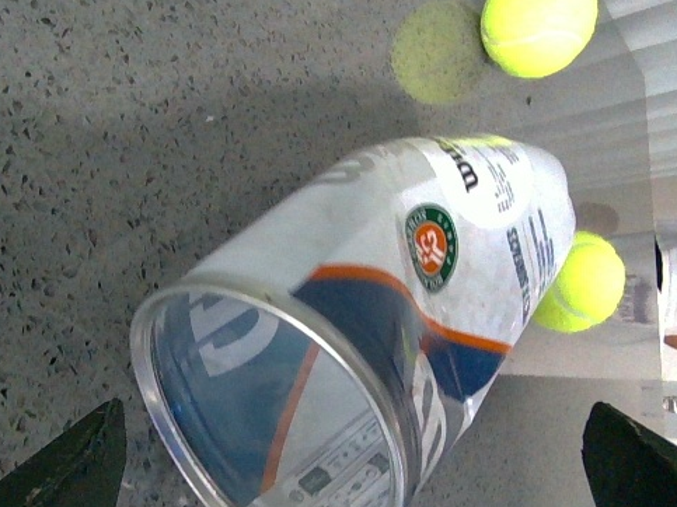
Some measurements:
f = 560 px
Q1. Camera view: the ball @ [540, 13] left or right of the gripper?
A1. right

Q2. How far is the can @ [456, 242] from the end of the gripper fingers? In centimetres, please.
A2. 8.0 cm

Q3. Moving forward 40 cm along where it's aimed, does the hand stay short of the ball @ [540, 13]? Yes or no?
A3. no

Q4. Quick one: in the hand's frame, is the ball @ [540, 13] up or down from the tool line, and how far? In centimetres, please.
A4. up 5.7 cm

